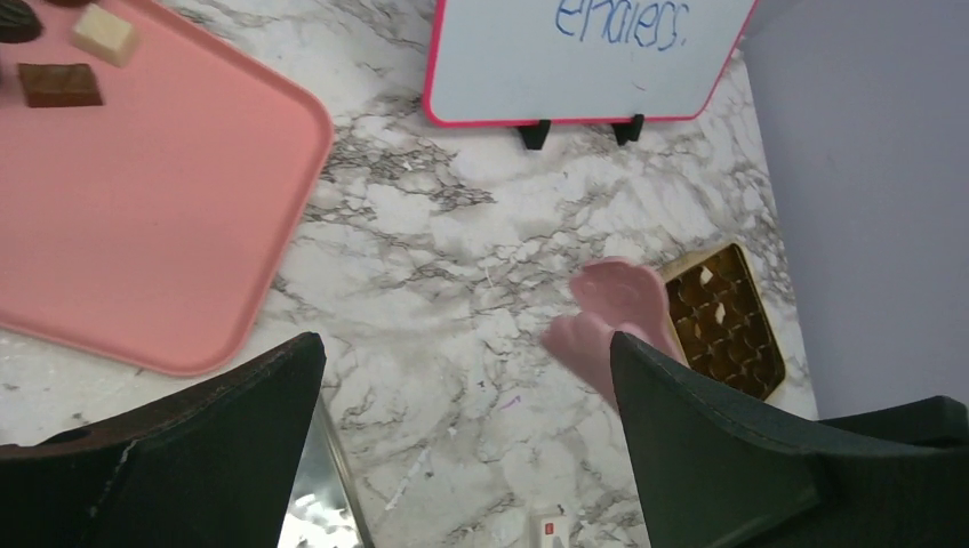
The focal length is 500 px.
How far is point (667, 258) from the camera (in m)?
0.600
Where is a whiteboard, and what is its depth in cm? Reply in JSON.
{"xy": [536, 59], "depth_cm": 43.5}
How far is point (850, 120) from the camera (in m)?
0.731
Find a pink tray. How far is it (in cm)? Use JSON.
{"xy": [155, 183], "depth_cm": 31.1}
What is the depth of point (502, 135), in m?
0.488
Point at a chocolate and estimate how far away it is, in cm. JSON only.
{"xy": [58, 85], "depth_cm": 28.1}
